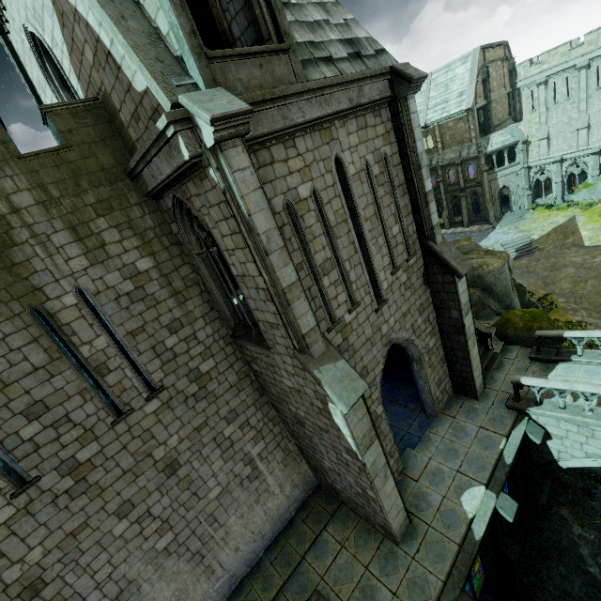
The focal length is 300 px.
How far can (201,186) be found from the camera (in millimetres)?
6234

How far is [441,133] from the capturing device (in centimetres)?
4041

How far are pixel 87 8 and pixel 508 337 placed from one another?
1846 centimetres

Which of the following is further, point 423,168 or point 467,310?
point 467,310

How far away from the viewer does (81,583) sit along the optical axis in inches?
300

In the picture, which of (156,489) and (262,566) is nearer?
(156,489)

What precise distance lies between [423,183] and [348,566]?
491 inches

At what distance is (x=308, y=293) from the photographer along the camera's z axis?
770cm

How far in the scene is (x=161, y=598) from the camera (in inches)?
342

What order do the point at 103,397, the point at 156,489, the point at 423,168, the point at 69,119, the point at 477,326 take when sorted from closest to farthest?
1. the point at 69,119
2. the point at 103,397
3. the point at 156,489
4. the point at 423,168
5. the point at 477,326

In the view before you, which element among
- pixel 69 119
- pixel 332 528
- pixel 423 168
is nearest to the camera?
pixel 69 119

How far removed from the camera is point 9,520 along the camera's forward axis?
6883 millimetres

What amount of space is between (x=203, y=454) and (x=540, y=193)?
5128 centimetres

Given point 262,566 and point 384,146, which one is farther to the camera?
point 262,566

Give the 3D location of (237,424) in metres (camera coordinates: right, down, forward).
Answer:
(-2.15, 4.22, 10.20)

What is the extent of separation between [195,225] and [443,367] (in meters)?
11.3

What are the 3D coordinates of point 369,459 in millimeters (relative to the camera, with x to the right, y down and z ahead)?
(1868, 4308, 8133)

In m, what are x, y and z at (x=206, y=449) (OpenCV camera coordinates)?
(-3.01, 4.74, 9.57)

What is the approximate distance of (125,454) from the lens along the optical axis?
826 centimetres

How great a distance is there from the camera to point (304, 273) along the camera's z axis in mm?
7586

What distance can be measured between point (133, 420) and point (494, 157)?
4662cm

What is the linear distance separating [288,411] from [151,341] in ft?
16.0

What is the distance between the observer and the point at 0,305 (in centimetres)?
657
